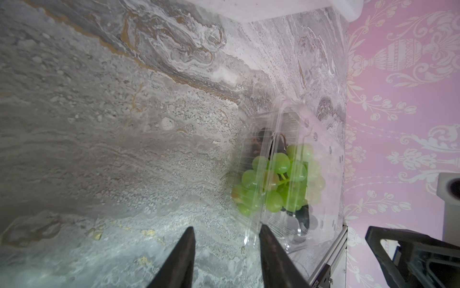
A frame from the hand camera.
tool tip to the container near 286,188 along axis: 5.9 cm
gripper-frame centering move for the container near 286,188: 5.7 cm right and 2.1 cm down
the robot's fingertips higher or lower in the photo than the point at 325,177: lower
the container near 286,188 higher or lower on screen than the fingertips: higher
